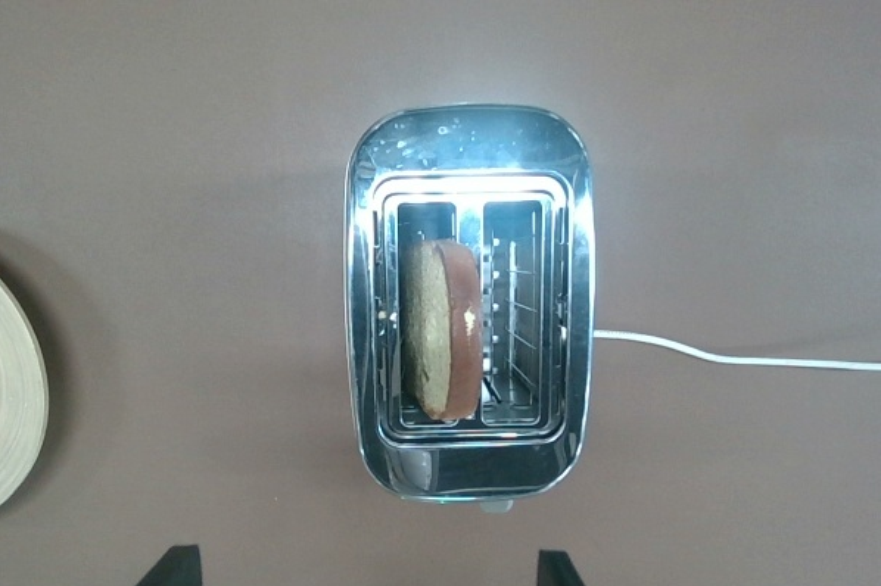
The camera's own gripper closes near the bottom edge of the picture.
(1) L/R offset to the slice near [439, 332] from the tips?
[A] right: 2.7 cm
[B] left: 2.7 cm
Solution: A
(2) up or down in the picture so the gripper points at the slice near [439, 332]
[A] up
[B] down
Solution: A
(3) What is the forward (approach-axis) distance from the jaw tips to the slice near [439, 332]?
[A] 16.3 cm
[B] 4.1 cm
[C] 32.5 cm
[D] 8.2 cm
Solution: A
